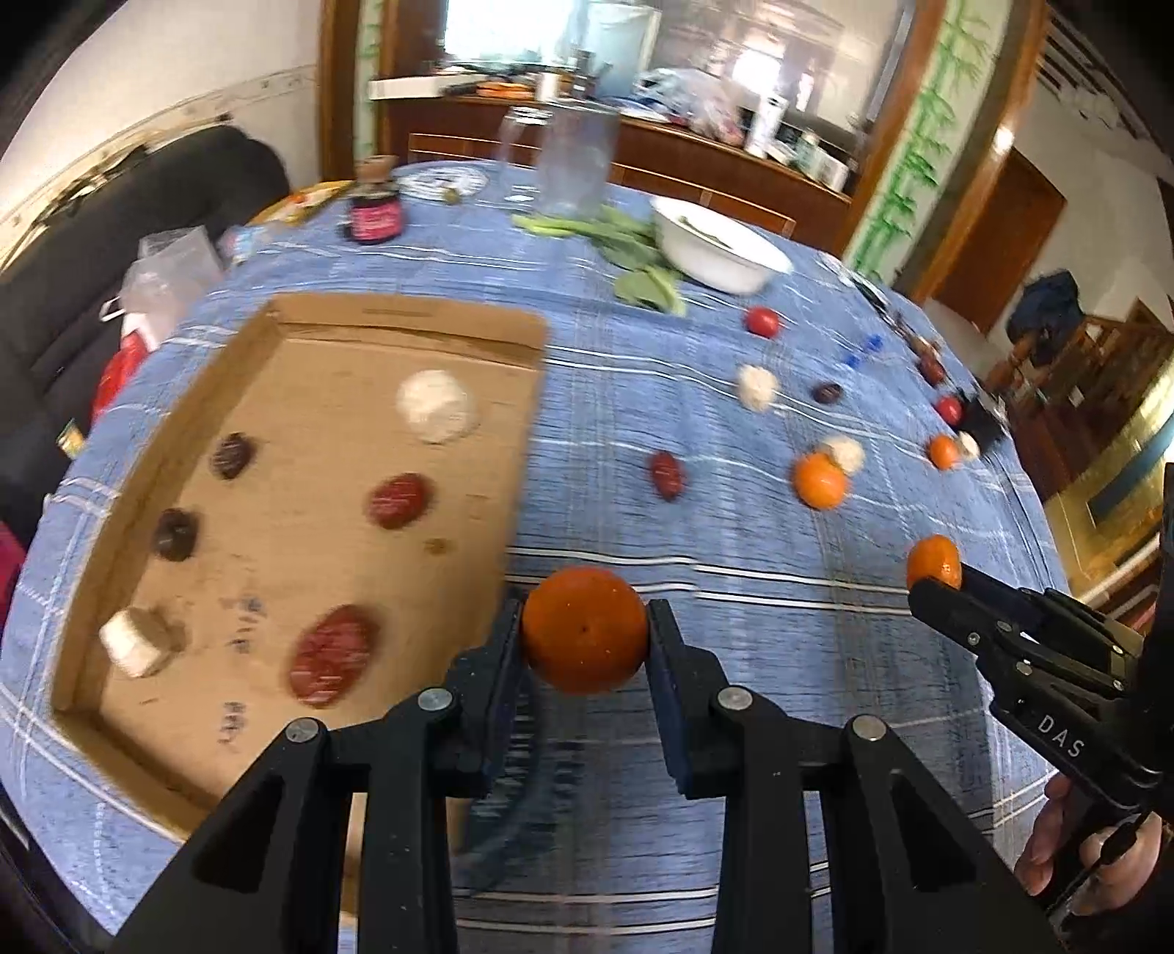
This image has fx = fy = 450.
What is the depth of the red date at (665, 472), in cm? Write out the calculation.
Real size ≈ 2.7 cm
Endpoints: (654, 452), (679, 495)
Size in the image = sqrt((679 - 654)^2 + (495 - 452)^2) = 50 px
Depth = focal length * real size / size in the image = 450 * 2.7 / 50 = 24.3 cm
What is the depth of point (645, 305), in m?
0.327
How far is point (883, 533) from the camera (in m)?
0.259
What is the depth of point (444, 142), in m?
0.840
